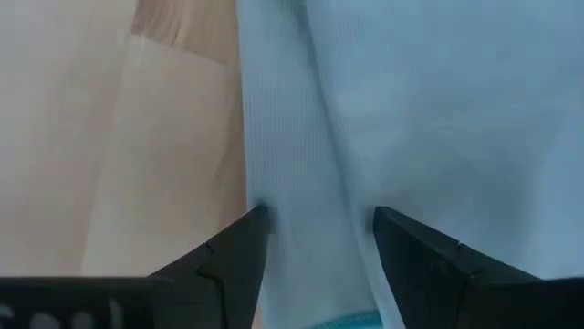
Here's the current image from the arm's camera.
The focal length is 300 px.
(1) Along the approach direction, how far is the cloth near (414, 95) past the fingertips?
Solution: Still 1.2 centimeters.
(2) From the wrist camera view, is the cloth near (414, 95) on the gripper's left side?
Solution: no
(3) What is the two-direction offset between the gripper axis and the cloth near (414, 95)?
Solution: You'd move 3.3 centimeters to the right and 4.3 centimeters up.
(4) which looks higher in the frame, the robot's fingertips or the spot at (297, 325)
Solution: The robot's fingertips are higher in the frame.
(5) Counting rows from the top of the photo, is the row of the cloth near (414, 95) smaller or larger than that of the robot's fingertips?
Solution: The row number is smaller for the cloth near (414, 95).
